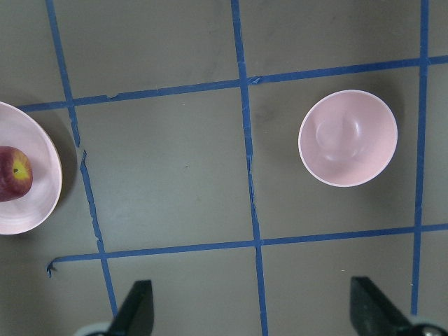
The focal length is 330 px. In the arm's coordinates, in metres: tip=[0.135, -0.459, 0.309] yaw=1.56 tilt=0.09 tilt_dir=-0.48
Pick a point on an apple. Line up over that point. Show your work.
Apple: at (16, 171)
Going straight down, the gripper lands at: (243, 170)
Offset right in the picture: about -0.300 m
Offset up in the picture: about 0.012 m
Picture right, in the arm's axes = (cos(yaw), sin(yaw)) = (cos(1.56), sin(1.56)) = (0.011, 1.000)
Picture up, in the arm's axes = (-sin(yaw), cos(yaw)) = (-1.000, 0.011)
Move = offset right * picture right + offset up * picture up = -0.300 * (0.011, 1.000) + 0.012 * (-1.000, 0.011) = (-0.015, -0.300) m
New position = tip + move = (0.135, -0.459) + (-0.015, -0.300) = (0.120, -0.759) m
Distance to move = sqrt((-0.015)^2 + (-0.300)^2) = 0.300 m
Lined up already (within 0.02 m)? 0.300 >= 0.02, so no
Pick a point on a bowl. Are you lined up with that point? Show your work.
Bowl: at (348, 132)
Going straight down, the gripper lands at: (243, 170)
Offset right in the picture: about 0.143 m
Offset up in the picture: about 0.052 m
Picture right, in the arm's axes = (cos(yaw), sin(yaw)) = (cos(1.56), sin(1.56)) = (0.011, 1.000)
Picture up, in the arm's axes = (-sin(yaw), cos(yaw)) = (-1.000, 0.011)
Move = offset right * picture right + offset up * picture up = 0.143 * (0.011, 1.000) + 0.052 * (-1.000, 0.011) = (-0.050, 0.144) m
New position = tip + move = (0.135, -0.459) + (-0.050, 0.144) = (0.085, -0.315) m
Distance to move = sqrt((-0.050)^2 + 0.144^2) = 0.152 m
Lined up (within 0.02 m)? 0.152 >= 0.02, so no
